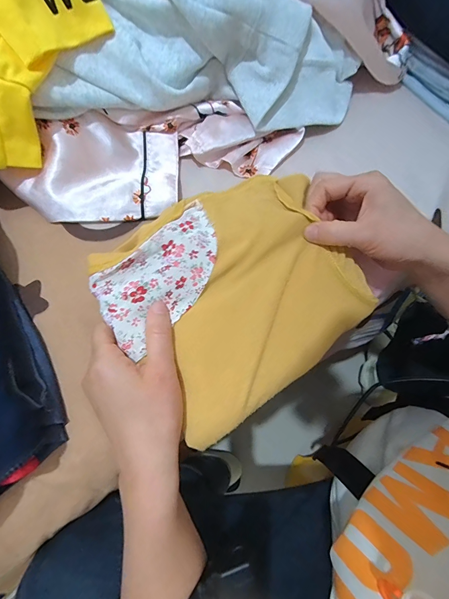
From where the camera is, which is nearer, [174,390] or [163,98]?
[174,390]

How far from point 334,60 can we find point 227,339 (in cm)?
32.3

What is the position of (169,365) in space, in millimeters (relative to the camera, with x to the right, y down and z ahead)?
(-44, 52, 243)

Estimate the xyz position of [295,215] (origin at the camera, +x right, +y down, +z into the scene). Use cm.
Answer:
(6.5, -7.6, 27.9)

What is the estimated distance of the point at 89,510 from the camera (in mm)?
292

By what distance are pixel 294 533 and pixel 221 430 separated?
0.199 metres

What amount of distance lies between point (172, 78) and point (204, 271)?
0.683ft

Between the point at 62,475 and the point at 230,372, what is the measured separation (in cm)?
17.4

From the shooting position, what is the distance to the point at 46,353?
0.942ft

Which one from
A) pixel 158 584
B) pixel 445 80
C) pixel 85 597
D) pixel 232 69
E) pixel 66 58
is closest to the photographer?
pixel 158 584

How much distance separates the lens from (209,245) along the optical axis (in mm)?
270

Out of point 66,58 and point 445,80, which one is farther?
point 445,80

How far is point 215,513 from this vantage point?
0.363 meters

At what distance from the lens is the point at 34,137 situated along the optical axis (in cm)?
29.1

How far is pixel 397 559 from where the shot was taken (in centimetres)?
22.1

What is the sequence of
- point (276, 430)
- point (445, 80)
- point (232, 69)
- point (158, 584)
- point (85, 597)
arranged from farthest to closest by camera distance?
1. point (276, 430)
2. point (445, 80)
3. point (232, 69)
4. point (85, 597)
5. point (158, 584)

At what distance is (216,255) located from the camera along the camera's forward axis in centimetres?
27.0

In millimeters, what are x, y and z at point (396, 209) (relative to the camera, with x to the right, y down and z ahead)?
(147, -76, 263)

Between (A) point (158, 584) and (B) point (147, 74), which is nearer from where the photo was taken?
(A) point (158, 584)

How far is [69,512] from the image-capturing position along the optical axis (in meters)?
0.279

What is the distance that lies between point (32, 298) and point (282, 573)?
0.378 metres

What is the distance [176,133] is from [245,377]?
276 millimetres

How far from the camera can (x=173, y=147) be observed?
1.141 feet
